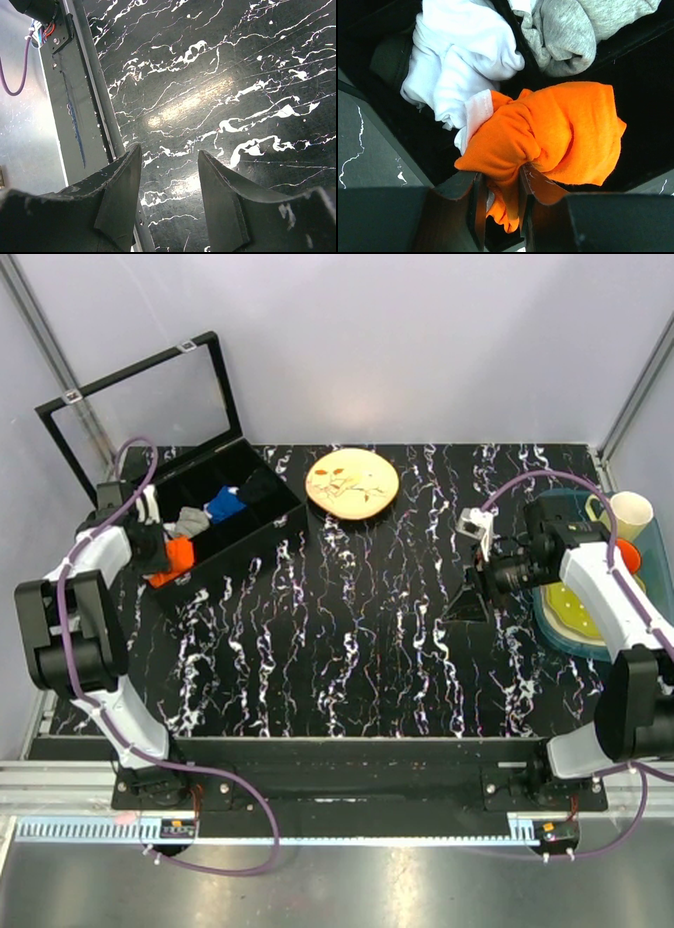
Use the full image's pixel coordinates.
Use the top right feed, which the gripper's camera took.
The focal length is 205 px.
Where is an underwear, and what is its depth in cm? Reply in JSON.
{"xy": [558, 131], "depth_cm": 10.6}
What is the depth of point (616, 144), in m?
0.106
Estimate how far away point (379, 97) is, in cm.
10.9
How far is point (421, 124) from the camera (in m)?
0.134
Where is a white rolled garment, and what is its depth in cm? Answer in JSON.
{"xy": [461, 57], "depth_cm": 12.5}
